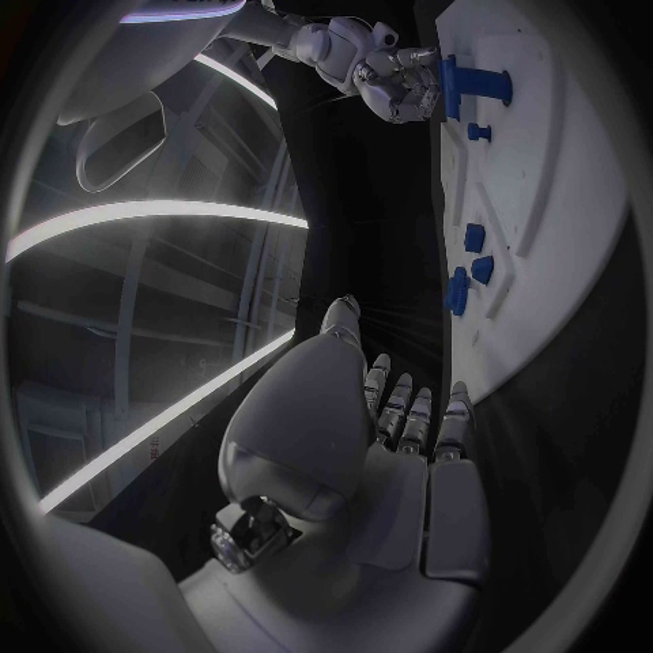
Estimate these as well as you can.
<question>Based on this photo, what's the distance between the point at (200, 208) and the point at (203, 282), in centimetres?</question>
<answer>About 85.1 centimetres.</answer>
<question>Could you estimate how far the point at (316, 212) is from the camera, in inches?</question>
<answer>About 66.3 inches.</answer>
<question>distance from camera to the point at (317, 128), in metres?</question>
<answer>About 1.021 metres.</answer>
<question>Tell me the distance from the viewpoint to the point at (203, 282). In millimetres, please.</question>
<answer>About 1792 millimetres.</answer>
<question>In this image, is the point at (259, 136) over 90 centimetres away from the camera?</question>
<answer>Yes.</answer>
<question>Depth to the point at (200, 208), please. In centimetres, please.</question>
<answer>About 113.4 centimetres.</answer>
